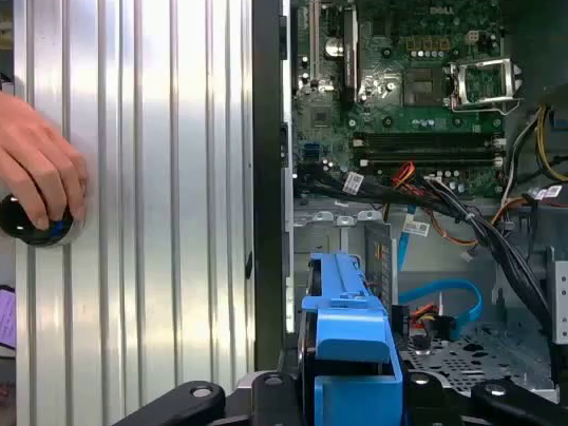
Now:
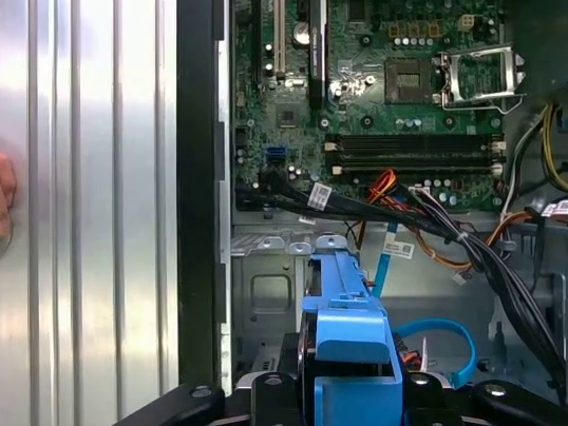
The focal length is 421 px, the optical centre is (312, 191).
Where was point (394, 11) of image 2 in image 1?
[410, 27]
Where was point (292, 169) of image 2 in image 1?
[326, 162]
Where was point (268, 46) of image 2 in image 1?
[304, 58]
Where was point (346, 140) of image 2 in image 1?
[371, 138]
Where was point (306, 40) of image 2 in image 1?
[336, 53]
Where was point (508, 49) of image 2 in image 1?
[507, 60]
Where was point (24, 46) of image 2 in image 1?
[95, 56]
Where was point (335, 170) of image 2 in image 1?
[362, 162]
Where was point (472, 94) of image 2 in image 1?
[477, 98]
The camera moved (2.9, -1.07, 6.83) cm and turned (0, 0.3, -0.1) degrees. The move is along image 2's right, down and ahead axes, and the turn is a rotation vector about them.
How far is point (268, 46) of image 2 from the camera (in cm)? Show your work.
In image 1: (304, 58)
Lens distortion: small
Without the rotation = (304, 58) rotated by (0, -0.3, 0.1) degrees = (302, 58)
Shift in x = 302 - 268 = 34 px
Pixels from centre = 302 - 312 = -10 px
Depth = (focal length * move right - pixels from centre * move ahead) / shift = (421 * 2.9 - (-10) * 6.83) / 34 = (1220.9 - (-68.3)) / 34 = 1289.2 / 34 = 37.9 cm
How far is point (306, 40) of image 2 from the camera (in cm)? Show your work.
In image 1: (336, 53)
Lens distortion: small
Without the rotation = (336, 53) rotated by (0, -0.3, 0.1) degrees = (334, 53)
Shift in x = 334 - 306 = 28 px
Pixels from centre = 334 - 312 = 22 px
Depth = (focal length * move right - pixels from centre * move ahead) / shift = (421 * 2.9 - 22 * 6.83) / 28 = (1220.9 - 150.26) / 28 = 1070.64 / 28 = 38.2 cm
